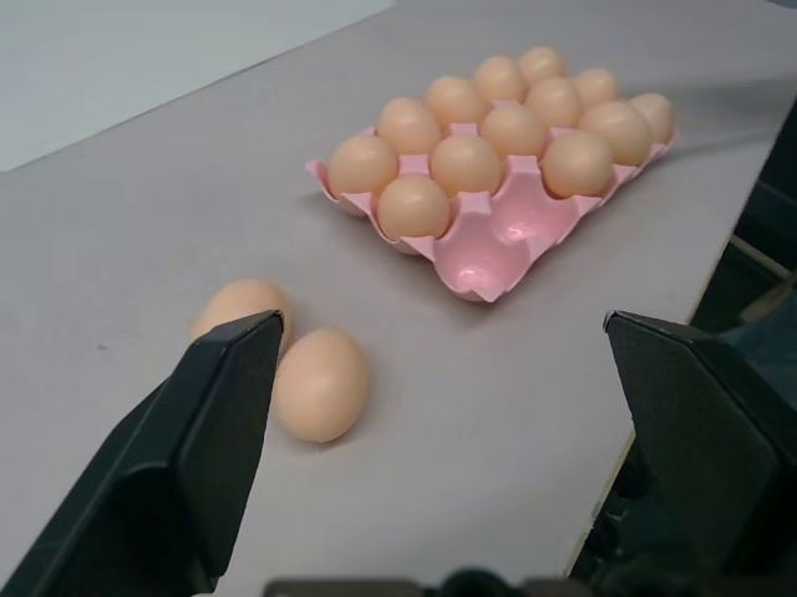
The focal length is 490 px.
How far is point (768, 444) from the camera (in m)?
0.06
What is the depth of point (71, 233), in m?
0.26
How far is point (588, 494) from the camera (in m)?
0.19
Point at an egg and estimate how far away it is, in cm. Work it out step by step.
Pixel: (321, 379)
Edges: (282, 425), (360, 348)
Apparent size = sqrt((360 - 282)**2 + (425 - 348)**2) = 110 px
True size ~ 4.3 cm
Distance = focal length * true size / apparent size = 490 * 4.3 / 110 = 19.2 cm
